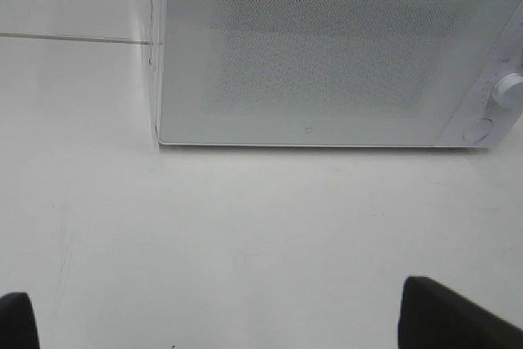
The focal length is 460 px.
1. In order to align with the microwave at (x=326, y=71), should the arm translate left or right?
Relative to my fingers, the microwave at (x=326, y=71) is on my right.
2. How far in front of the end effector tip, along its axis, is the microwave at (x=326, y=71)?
Along the gripper's pointing direction, the microwave at (x=326, y=71) lies ahead of the fingertips by 37.9 centimeters.
